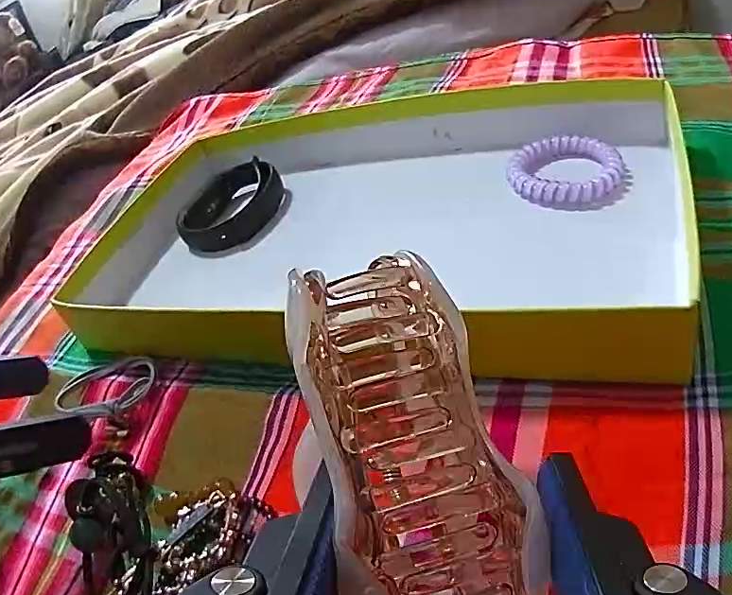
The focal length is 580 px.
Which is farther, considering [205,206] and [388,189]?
[205,206]

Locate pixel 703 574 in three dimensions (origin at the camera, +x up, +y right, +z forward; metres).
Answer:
(-0.068, 0.080, 0.113)

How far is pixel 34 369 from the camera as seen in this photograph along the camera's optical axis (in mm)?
230

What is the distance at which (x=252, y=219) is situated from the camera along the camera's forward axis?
0.951 ft

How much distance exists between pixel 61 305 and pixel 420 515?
0.22m

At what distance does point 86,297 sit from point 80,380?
4.8 centimetres

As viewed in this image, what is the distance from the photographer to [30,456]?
17.3 cm

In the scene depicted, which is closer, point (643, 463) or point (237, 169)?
point (643, 463)

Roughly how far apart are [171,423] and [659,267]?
0.19 m

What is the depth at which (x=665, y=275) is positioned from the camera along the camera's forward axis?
0.606 feet

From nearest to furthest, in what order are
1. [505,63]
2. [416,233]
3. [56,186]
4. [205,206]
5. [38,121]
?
1. [416,233]
2. [205,206]
3. [505,63]
4. [56,186]
5. [38,121]

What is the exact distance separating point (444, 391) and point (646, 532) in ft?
0.24

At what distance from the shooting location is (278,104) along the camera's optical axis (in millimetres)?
426

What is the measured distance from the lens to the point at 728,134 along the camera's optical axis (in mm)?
235

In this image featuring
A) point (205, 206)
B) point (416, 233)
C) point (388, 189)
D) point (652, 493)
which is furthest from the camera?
point (205, 206)

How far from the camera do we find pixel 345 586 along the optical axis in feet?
0.30

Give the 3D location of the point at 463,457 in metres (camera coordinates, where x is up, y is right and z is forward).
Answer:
(-0.028, 0.017, 0.100)

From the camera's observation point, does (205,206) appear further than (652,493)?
Yes

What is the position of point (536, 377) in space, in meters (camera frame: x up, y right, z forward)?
(-0.024, 0.052, 0.171)

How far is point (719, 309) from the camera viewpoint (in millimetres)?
167

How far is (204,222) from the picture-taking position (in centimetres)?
31.4

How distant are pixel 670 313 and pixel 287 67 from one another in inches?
21.71

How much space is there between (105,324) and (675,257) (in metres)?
0.24
